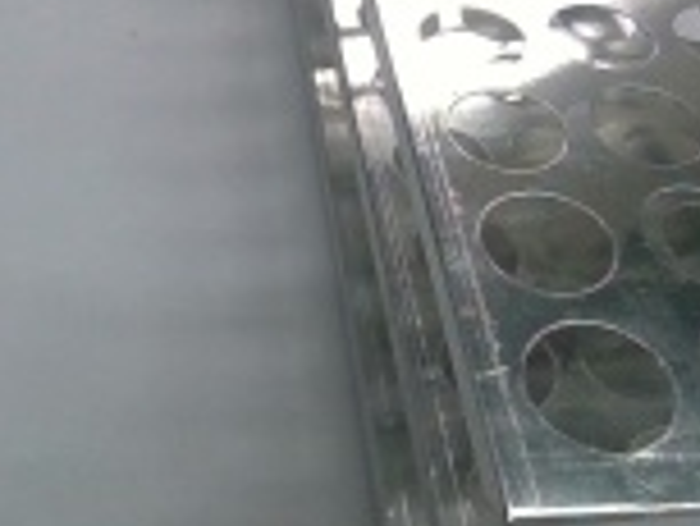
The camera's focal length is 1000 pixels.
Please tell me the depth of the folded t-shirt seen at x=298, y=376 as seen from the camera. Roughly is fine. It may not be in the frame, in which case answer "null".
null
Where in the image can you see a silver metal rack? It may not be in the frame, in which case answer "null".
x=615, y=180
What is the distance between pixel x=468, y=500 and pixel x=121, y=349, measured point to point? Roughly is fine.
Around 11 cm.
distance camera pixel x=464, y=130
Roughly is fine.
It's about 16 cm away.
